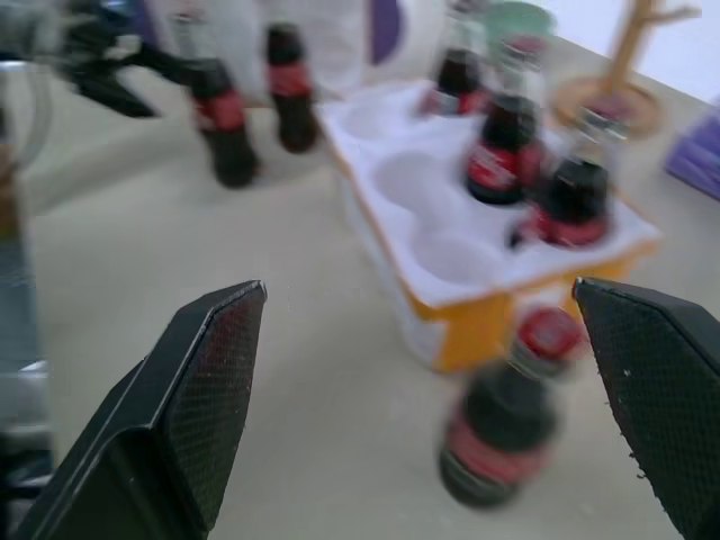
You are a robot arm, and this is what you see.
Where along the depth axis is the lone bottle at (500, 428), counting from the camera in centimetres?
21.6 centimetres
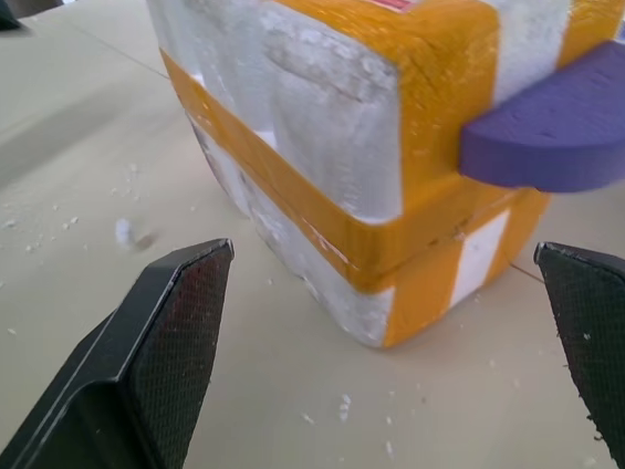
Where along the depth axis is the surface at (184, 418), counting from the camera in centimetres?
7.3 centimetres
